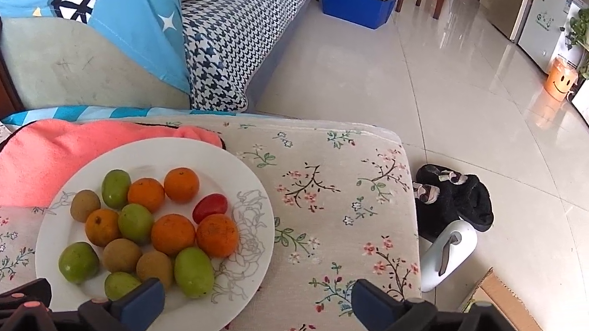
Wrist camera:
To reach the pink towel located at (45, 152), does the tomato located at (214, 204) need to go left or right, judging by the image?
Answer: left
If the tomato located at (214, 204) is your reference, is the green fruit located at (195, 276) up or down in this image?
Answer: down
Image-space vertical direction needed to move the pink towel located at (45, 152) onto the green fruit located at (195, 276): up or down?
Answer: down
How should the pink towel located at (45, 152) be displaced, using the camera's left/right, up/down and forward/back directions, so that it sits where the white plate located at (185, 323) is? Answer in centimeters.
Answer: right by 18.0 cm, down by 13.9 cm and back by 8.0 cm
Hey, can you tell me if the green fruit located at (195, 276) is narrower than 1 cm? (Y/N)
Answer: N
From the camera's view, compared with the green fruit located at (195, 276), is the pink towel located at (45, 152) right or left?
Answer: left
